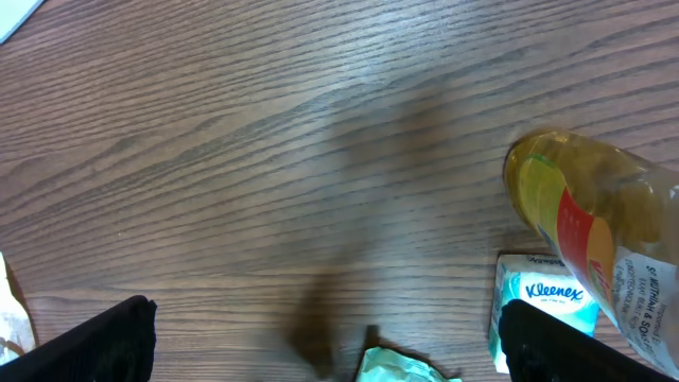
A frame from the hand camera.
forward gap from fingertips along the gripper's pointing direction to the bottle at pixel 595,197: 1.4 in.
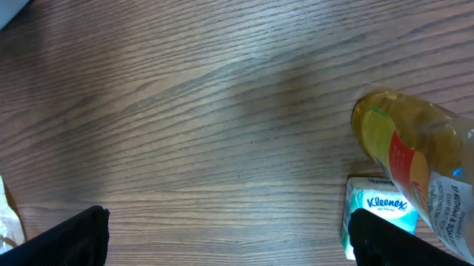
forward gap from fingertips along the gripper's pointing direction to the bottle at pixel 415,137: 1.4 in.
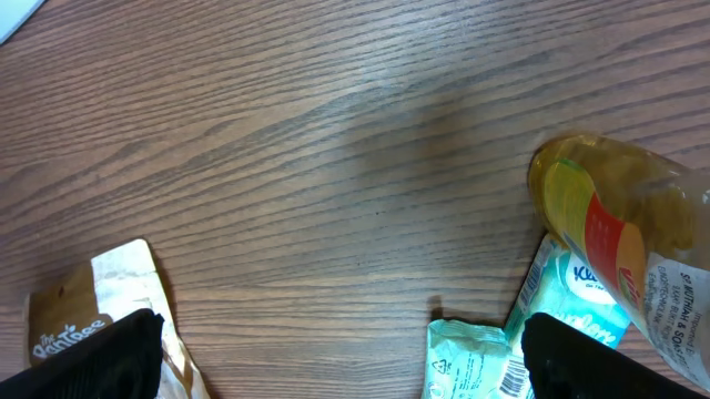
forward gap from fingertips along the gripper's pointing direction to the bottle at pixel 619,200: 1.4 in.
